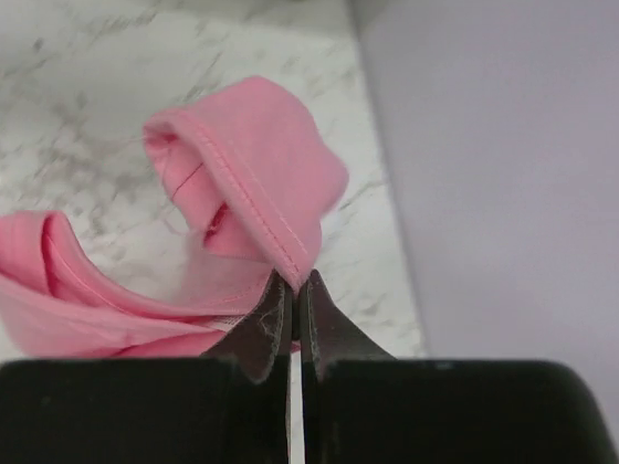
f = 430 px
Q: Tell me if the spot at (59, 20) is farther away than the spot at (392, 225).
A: no
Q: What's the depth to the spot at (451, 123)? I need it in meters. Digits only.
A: 0.547
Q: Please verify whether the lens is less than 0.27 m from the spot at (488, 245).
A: no
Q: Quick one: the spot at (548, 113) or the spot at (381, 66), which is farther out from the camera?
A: spot at (381, 66)
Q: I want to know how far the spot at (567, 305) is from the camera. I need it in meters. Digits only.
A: 0.475
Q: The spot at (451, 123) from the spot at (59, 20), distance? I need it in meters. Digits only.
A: 0.458
